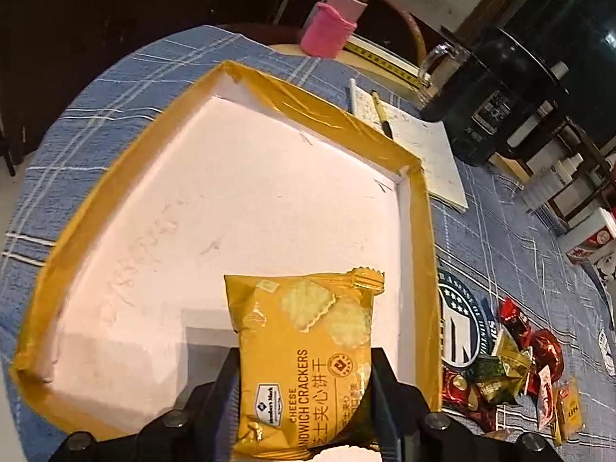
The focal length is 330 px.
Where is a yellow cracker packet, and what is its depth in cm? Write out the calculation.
Location: (303, 331)
Edge pixels: (241, 368), (370, 361)
Size in the image = √((370 − 241)² + (368 − 361)²) = 129 px
Actual size ≈ 4.3 cm
Depth = focal length × actual size / size in the image = 330 × 4.3 / 129 = 11.0 cm
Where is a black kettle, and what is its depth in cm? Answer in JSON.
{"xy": [496, 90], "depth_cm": 39.6}
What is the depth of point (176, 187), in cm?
22.1
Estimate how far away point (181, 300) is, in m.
0.186
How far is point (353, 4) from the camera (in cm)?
43.8
